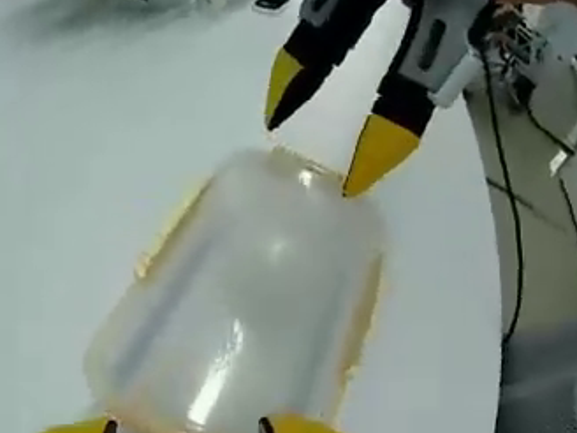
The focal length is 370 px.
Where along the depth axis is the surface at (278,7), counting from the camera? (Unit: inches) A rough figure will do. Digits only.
24
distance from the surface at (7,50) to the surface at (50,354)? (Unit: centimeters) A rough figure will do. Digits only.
48
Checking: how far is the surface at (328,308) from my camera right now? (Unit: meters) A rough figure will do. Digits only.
0.25
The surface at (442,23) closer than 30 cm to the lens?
yes
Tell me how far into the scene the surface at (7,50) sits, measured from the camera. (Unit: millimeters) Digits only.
397
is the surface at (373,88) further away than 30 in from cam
no
